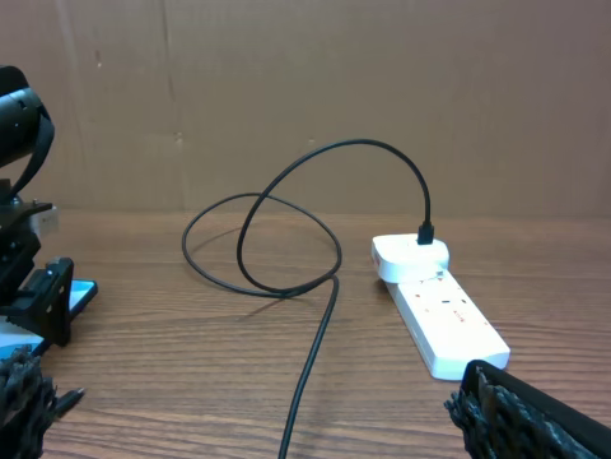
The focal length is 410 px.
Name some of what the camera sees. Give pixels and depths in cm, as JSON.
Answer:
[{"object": "cardboard wall", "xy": [341, 88], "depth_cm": 55.5}]

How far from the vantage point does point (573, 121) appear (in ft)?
1.894

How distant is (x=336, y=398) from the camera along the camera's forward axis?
0.319 m

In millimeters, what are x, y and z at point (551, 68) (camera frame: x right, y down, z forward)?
(305, -201, 547)

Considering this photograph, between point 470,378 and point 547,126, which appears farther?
point 547,126

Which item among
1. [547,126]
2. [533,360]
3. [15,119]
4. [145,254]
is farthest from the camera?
[547,126]

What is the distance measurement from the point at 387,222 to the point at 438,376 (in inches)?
11.51

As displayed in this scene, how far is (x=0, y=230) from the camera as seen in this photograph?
30.1cm

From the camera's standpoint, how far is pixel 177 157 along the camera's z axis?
23.38 inches

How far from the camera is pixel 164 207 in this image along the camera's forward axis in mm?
628

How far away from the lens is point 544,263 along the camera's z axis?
0.511 meters

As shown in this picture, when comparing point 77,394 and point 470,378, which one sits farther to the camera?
point 77,394

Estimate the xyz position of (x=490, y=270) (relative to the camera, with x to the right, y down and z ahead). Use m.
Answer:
(0.208, 0.047, 0.492)

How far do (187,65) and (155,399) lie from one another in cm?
42.2

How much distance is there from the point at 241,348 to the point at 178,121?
1.162 feet

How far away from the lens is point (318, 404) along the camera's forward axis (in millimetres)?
313

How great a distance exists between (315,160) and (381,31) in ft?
0.602

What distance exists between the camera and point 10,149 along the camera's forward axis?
27.7 centimetres
